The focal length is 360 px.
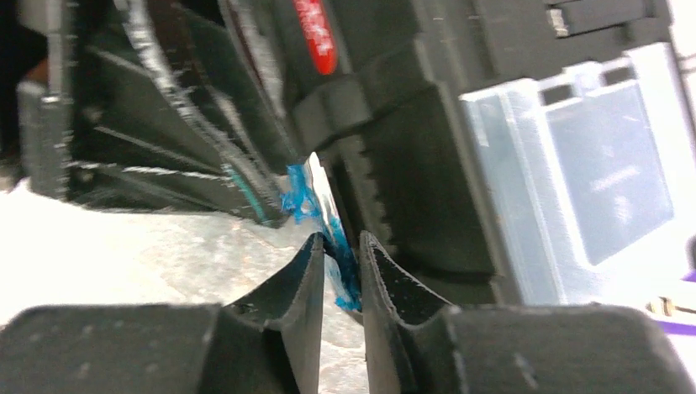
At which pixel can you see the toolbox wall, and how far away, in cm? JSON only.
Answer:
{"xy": [428, 163], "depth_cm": 15.7}

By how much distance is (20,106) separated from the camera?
88 mm

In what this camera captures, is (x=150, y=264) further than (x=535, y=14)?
Yes

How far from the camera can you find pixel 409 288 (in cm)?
8.8

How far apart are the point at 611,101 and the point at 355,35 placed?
0.128 meters

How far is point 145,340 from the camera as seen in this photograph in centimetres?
3.2

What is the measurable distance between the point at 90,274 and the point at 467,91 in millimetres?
287

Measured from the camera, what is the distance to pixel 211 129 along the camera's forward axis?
106 millimetres

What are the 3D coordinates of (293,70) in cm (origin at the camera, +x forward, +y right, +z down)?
(21.4, -3.2, -7.4)

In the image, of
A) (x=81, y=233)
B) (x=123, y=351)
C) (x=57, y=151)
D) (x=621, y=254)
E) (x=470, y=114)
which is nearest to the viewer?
(x=123, y=351)

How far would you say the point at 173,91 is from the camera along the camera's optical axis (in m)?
0.091

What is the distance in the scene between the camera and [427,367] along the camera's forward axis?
0.045 m

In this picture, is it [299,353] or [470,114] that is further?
[470,114]

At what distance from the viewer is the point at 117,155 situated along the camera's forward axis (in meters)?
0.114

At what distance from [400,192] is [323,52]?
8.6 cm

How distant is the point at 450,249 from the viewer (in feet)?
0.528

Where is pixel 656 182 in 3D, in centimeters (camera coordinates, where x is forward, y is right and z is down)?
(18.4, 15.7, -0.7)

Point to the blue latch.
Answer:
(338, 269)

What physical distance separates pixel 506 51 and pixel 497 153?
0.044m
